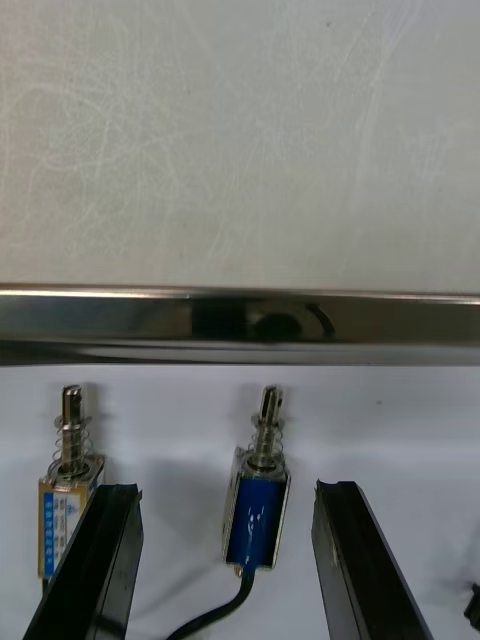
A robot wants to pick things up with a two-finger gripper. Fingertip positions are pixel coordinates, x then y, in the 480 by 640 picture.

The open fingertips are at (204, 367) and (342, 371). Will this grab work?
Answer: No

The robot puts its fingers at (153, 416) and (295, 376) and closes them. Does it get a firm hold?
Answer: No

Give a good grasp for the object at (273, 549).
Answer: [[190, 496], [321, 506]]

